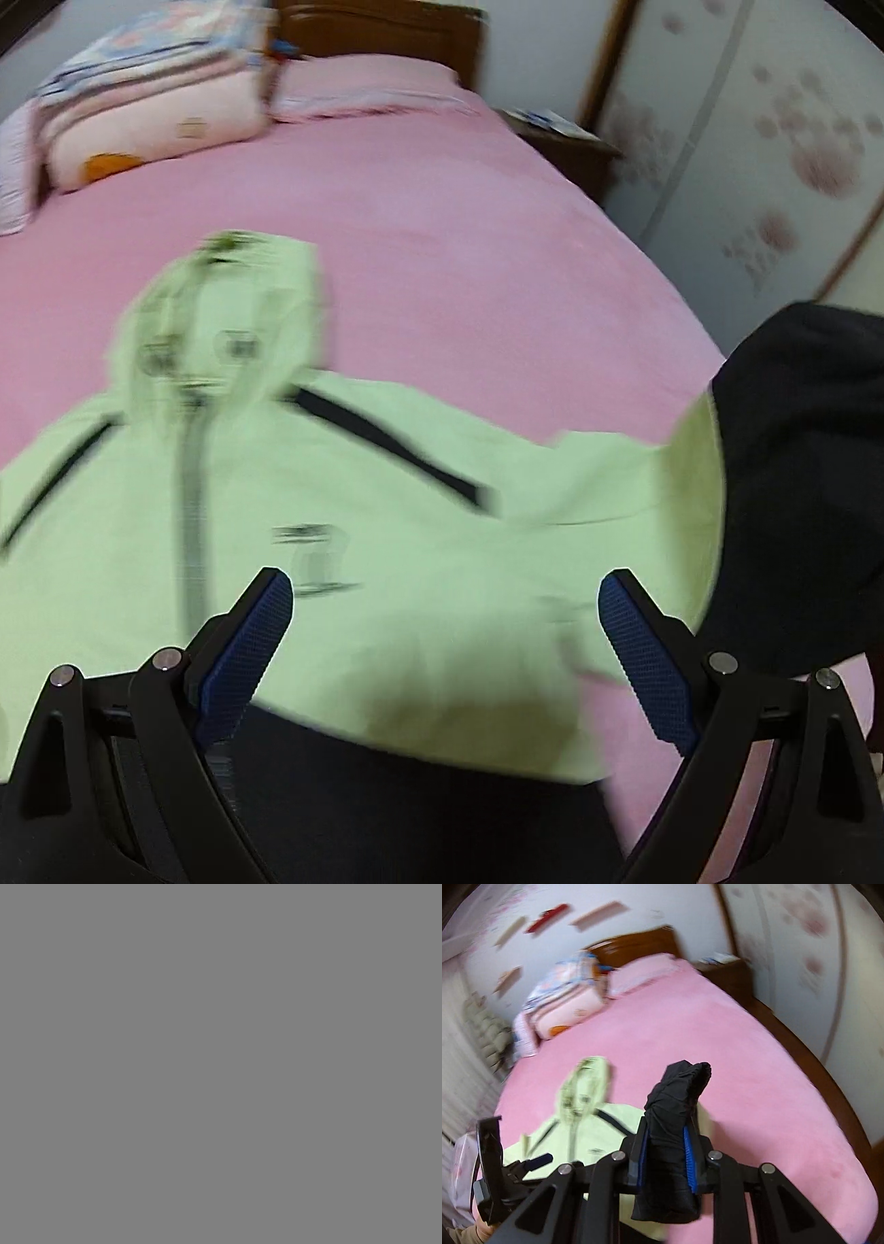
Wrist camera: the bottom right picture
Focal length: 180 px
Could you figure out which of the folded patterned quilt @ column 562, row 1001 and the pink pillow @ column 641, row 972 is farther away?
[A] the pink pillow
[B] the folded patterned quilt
[A]
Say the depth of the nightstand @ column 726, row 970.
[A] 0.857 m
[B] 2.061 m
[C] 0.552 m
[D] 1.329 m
[D]
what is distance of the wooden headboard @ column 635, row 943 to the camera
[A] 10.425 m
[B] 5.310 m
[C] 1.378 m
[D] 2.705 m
[C]
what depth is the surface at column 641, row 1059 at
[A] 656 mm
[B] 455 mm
[A]
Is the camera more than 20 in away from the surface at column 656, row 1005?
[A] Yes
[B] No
[A]
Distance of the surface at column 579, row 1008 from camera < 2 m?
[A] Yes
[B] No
[A]
